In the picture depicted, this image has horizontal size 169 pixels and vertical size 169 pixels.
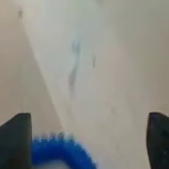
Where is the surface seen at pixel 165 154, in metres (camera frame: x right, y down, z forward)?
(0.020, 0.018, 0.095)

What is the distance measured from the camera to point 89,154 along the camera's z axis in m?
0.16

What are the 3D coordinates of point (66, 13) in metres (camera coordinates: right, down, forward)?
(-0.011, -0.043, 0.216)

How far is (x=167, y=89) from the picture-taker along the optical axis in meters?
0.18

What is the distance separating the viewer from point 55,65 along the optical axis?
0.20 m

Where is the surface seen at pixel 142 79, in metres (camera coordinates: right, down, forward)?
(0.029, -0.003, 0.182)

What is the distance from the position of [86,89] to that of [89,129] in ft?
0.07

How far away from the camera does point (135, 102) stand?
0.577ft

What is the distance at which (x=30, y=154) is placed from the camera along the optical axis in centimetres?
9.7

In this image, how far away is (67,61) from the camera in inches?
7.72

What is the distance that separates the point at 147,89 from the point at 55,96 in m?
0.05

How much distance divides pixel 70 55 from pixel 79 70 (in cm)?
1.1

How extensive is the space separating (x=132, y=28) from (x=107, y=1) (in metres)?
0.03

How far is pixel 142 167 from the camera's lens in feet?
0.52

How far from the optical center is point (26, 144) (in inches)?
3.58

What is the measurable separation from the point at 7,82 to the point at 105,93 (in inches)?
2.16

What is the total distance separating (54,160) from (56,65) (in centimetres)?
5.4

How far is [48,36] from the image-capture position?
8.22 inches
